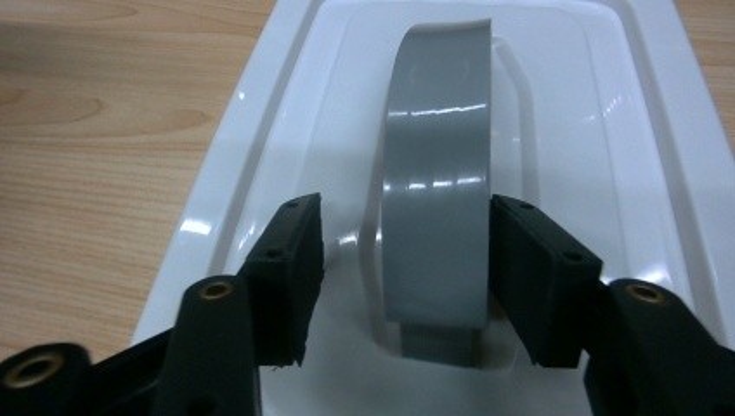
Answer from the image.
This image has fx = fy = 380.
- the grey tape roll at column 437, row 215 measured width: 26 mm
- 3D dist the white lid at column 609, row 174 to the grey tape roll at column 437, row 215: 79 mm
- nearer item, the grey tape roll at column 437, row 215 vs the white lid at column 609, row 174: the grey tape roll
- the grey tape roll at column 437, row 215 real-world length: 89 mm
